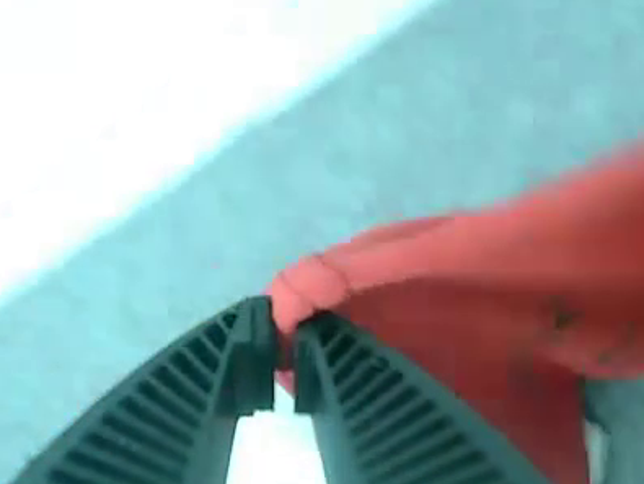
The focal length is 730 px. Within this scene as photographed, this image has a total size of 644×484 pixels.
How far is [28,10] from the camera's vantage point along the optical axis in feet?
1.571

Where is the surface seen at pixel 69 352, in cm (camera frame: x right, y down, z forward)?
(-19.2, 8.4, 56.8)

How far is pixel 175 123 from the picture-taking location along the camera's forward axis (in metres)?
0.570

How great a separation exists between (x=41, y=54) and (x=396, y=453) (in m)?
0.482

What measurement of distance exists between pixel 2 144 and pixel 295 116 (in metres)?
0.220

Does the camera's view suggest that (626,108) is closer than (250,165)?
Yes

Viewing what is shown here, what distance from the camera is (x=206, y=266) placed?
0.537 m

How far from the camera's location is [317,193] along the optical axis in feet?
1.688

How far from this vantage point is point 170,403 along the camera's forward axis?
4.09 inches

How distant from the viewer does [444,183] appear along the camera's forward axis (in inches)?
18.31

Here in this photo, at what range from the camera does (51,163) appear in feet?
1.874

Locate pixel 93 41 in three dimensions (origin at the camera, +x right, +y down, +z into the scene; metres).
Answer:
(-0.159, -0.140, 0.506)

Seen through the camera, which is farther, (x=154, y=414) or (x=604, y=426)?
(x=604, y=426)

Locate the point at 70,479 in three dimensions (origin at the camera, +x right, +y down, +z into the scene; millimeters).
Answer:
(-30, 28, 90)

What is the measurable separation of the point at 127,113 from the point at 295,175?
14.0 centimetres

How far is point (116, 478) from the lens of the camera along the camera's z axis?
9.2 cm

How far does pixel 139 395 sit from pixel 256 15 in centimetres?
45.6

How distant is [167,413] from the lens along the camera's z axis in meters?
0.102

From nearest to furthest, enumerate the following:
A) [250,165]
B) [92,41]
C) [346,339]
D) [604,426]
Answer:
[346,339]
[604,426]
[92,41]
[250,165]

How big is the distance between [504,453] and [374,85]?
0.463 meters

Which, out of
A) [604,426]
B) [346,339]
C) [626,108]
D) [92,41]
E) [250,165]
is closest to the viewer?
[346,339]

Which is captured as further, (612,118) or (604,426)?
(612,118)

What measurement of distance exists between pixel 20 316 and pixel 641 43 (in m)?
0.509
